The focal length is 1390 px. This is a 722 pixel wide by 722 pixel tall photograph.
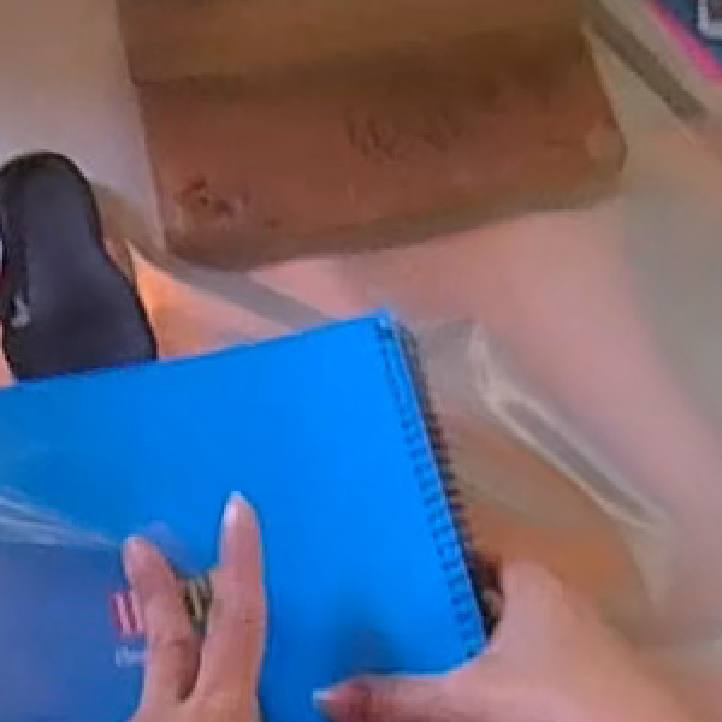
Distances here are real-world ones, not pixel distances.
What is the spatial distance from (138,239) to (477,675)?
10.82 inches

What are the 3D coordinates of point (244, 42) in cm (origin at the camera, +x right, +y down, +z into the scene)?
(-5.2, -14.1, 62.4)

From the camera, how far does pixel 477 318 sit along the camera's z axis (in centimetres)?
60.7

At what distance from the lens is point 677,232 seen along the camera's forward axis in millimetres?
639

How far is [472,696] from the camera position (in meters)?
0.415

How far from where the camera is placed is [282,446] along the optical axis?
496 mm

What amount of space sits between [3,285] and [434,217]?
18.8 centimetres

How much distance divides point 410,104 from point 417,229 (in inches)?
2.48

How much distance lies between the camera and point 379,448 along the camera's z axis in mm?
495

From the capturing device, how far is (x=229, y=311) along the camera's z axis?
602 mm

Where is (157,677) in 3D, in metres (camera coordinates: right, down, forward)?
(-0.064, 0.100, 0.428)

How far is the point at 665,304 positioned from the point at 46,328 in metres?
0.268

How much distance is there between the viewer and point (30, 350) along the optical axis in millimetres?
570

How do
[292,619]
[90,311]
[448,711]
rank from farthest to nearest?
[90,311] → [292,619] → [448,711]

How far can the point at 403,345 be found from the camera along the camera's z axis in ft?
1.720

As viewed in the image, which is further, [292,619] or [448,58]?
[448,58]

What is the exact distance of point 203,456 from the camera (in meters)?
0.493

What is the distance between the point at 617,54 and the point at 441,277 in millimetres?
152

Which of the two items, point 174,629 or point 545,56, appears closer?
point 174,629

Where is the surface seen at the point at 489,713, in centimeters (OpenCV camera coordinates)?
(3.8, 10.4, 40.7)

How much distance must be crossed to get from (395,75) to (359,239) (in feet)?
0.276

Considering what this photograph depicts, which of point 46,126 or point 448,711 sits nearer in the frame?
point 448,711

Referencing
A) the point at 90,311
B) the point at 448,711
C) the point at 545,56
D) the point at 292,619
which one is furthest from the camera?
the point at 545,56
